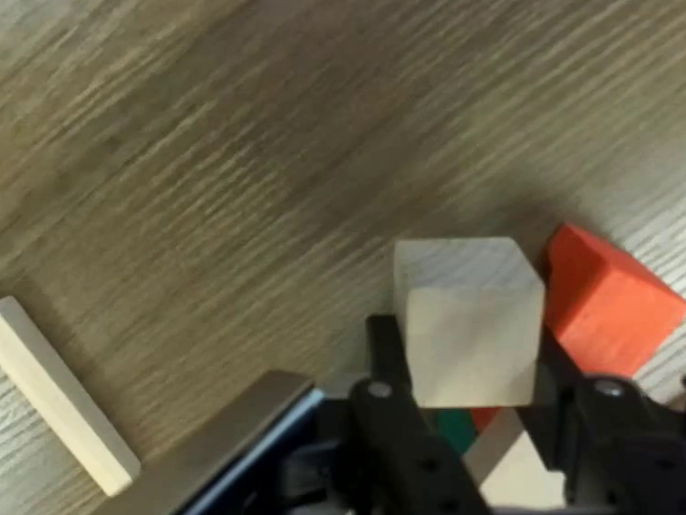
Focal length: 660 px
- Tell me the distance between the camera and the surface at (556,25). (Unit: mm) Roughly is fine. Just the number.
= 169
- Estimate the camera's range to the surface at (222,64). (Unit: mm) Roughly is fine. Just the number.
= 165
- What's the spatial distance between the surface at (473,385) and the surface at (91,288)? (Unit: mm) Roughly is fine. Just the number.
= 109
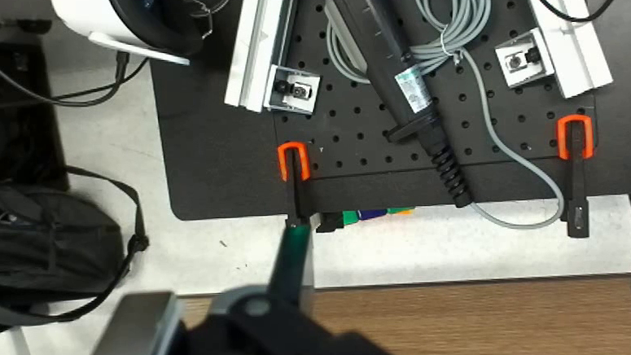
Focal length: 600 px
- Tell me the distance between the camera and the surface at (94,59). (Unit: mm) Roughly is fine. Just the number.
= 1581
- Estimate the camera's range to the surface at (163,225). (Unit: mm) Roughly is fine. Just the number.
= 1585
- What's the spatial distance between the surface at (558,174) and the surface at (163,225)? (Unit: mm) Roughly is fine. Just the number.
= 1219
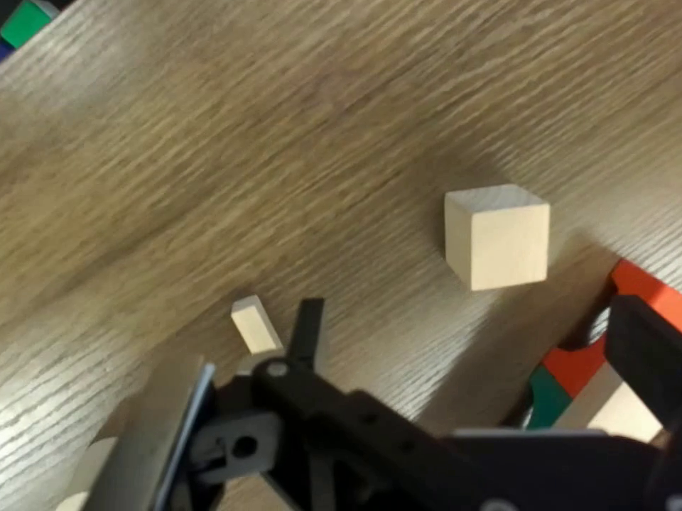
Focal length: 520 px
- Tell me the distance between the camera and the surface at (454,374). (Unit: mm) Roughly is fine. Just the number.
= 233
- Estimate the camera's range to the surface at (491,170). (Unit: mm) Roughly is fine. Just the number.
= 198
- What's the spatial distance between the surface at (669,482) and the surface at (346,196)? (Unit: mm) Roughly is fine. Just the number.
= 145
